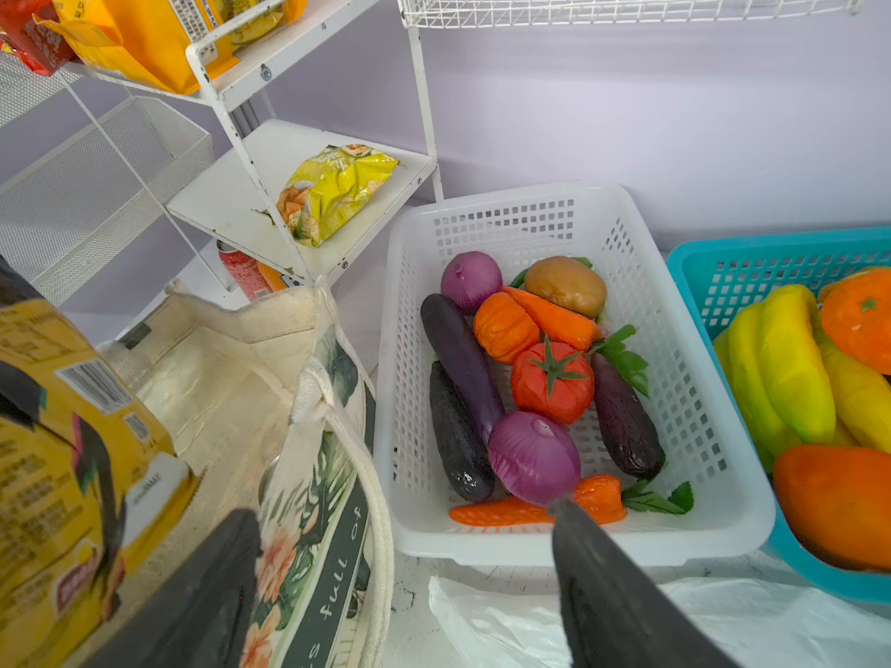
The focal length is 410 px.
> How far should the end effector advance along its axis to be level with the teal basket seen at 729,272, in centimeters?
~29.0 cm
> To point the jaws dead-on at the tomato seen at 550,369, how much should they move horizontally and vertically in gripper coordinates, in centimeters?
right 14.4 cm, down 14.5 cm
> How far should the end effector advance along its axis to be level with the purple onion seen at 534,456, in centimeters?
~16.7 cm
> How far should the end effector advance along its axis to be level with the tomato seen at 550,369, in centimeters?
~24.5 cm
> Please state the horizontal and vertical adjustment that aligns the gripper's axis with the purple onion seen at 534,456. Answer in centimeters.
right 10.8 cm, down 16.3 cm
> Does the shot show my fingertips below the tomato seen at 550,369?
yes
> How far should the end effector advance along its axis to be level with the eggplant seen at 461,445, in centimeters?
~21.3 cm
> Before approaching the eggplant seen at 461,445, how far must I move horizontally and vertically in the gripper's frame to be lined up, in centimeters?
right 6.0 cm, down 20.0 cm
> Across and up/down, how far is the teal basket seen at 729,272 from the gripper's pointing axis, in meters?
right 0.319 m, down 0.074 m
